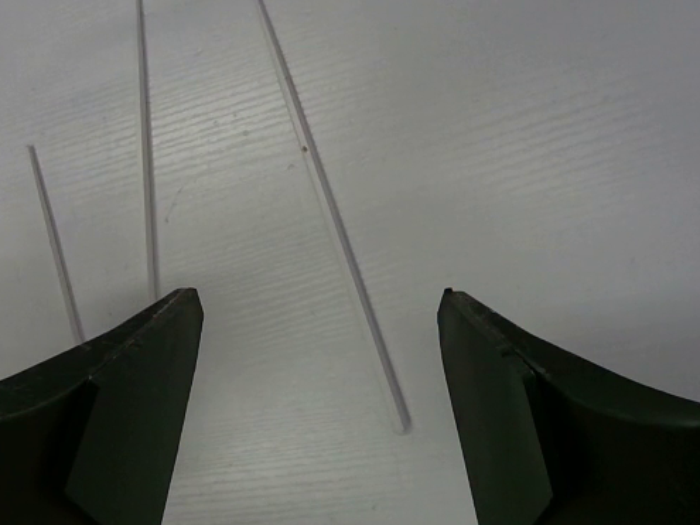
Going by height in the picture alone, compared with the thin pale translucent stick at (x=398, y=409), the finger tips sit higher.
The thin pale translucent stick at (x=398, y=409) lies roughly 0.14 metres from the fingertips.
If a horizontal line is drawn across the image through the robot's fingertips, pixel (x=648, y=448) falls below it.
